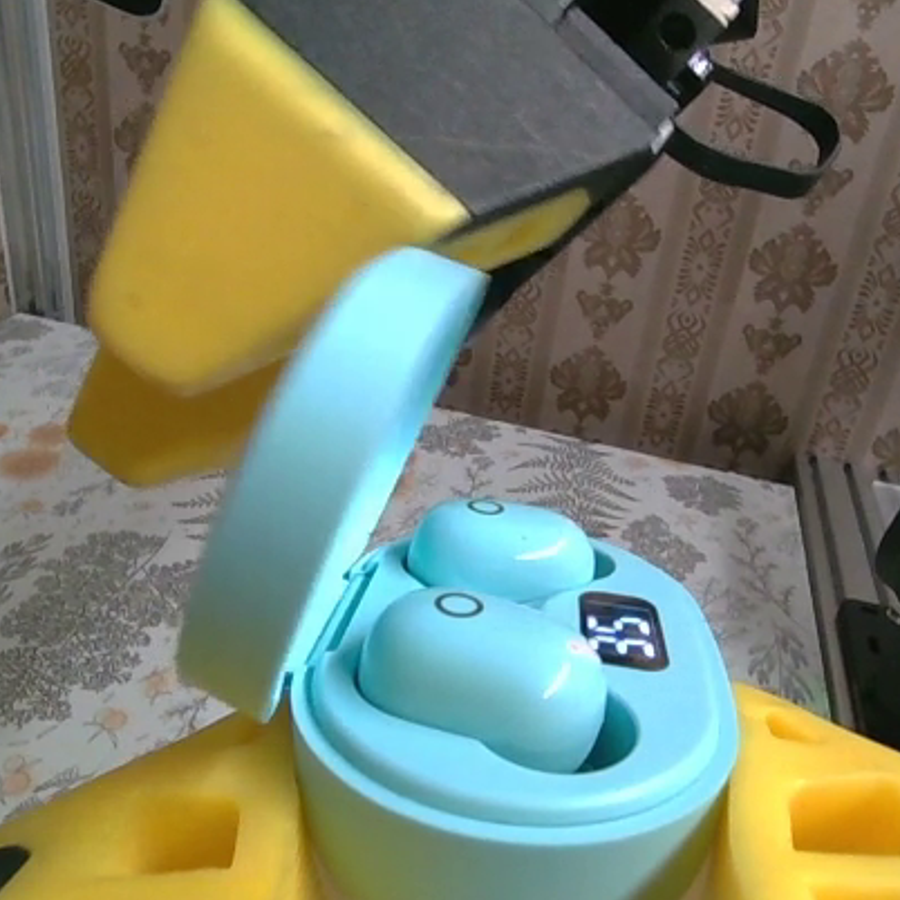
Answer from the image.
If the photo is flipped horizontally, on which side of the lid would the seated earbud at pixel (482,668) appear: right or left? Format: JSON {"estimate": "left"}
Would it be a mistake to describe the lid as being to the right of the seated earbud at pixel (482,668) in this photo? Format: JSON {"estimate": "yes"}
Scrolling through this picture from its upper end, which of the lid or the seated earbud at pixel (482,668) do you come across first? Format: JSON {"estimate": "the lid"}
